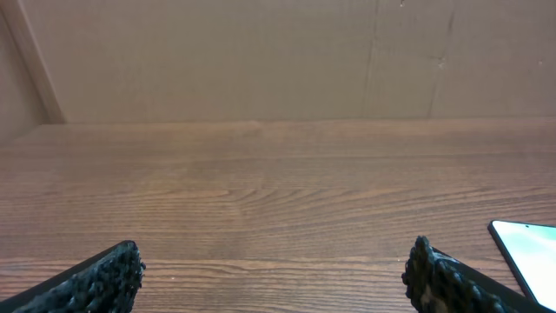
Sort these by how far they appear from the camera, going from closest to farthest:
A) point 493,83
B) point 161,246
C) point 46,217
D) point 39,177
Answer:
point 161,246, point 46,217, point 39,177, point 493,83

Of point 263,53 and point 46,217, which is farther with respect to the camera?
point 263,53

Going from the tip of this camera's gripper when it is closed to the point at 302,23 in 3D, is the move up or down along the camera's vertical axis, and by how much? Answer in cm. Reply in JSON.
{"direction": "up", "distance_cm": 28.0}

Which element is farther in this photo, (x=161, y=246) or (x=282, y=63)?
(x=282, y=63)

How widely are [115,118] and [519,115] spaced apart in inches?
34.51

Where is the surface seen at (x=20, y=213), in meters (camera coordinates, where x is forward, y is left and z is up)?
(0.374, 0.346, -0.075)

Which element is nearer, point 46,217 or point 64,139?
point 46,217

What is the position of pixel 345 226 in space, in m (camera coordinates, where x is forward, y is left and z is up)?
(0.338, -0.080, -0.083)

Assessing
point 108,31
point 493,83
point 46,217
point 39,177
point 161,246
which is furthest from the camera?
point 493,83

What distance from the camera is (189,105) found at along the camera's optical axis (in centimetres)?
60.1

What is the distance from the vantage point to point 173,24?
0.522 metres

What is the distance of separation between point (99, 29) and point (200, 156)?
12.43 inches

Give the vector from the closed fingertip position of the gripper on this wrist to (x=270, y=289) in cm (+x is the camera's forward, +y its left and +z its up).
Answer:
(17.4, 0.7, -9.2)

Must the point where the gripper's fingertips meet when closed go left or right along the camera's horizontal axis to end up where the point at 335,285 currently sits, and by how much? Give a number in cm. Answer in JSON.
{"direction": "right", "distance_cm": 5.6}

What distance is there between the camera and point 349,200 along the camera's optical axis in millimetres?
380

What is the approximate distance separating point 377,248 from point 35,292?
30.4 centimetres

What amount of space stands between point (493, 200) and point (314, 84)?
0.359 m

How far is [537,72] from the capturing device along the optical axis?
0.557 m

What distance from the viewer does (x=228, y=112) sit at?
608 mm

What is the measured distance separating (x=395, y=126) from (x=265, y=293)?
44.3 cm

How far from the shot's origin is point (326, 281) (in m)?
0.275

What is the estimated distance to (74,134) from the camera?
23.43 inches

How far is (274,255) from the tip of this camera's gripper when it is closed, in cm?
22.1

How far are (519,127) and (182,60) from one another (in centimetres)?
68.5

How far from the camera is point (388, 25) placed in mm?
519

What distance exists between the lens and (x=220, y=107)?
1.976 feet

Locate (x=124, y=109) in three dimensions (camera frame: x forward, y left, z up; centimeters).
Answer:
(60.7, 33.3, 10.2)
